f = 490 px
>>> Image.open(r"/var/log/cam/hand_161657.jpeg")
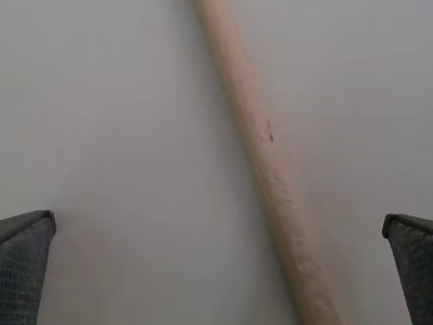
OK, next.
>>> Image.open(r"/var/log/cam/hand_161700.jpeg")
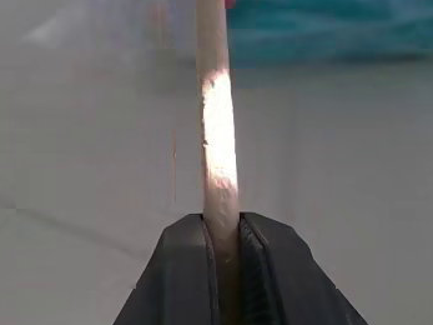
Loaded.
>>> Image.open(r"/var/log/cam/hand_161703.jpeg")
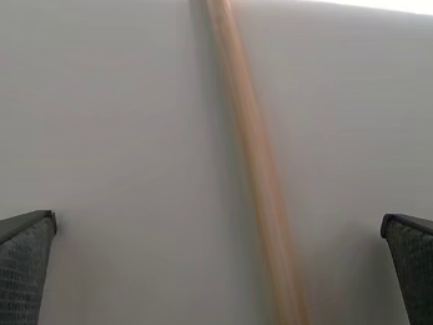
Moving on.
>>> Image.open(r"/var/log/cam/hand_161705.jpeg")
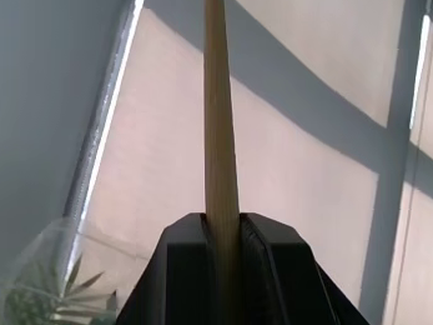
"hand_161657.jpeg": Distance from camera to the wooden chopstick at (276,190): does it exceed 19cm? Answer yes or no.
no

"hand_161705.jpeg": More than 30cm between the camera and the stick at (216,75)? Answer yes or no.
no

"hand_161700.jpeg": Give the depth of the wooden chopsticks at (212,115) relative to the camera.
10.1cm

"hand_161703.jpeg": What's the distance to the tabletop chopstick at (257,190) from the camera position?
10.8cm

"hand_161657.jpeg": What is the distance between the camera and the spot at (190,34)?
12.2cm

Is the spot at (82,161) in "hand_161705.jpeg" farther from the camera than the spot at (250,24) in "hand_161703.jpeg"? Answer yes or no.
yes

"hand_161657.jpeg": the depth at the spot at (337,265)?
10.2cm

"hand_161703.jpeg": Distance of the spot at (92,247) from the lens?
10.0cm

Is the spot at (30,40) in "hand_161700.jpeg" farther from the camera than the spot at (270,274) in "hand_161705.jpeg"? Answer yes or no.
yes

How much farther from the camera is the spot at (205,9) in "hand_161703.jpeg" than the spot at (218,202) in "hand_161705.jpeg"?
3.7cm

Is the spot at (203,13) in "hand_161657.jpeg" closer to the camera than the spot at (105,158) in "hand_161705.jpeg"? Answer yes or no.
yes

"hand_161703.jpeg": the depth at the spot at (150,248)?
10.1cm

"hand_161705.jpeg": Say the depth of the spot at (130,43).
93.0cm

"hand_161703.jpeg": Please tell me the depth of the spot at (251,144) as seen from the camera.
11.2cm

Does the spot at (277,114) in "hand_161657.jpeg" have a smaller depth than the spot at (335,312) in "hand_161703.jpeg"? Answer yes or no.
no

